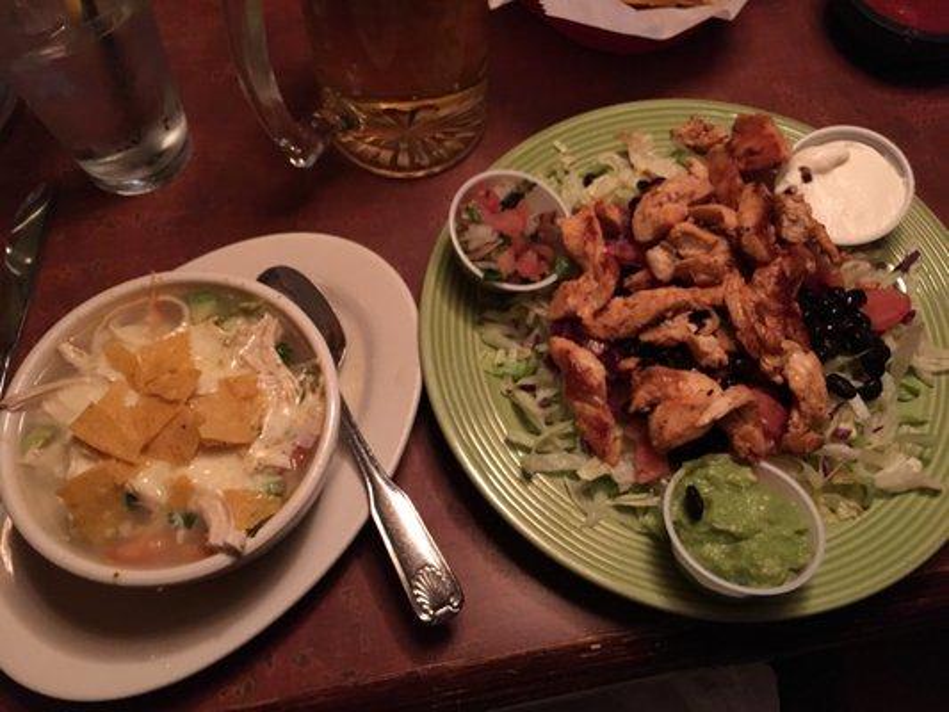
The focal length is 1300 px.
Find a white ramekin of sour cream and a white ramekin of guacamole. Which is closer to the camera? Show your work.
White ramekin of sour cream: pixel (851, 182), depth ≈ 67.0 cm
White ramekin of guacamole: pixel (743, 527), depth ≈ 54.3 cm
Comparison: 54.3 < 67.0
Closer: white ramekin of guacamole
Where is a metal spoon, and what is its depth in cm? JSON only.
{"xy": [378, 483], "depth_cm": 56.4}
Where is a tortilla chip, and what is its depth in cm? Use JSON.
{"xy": [98, 501], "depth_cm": 52.3}
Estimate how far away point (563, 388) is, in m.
0.609
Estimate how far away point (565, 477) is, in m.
0.583
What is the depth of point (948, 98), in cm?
74.6
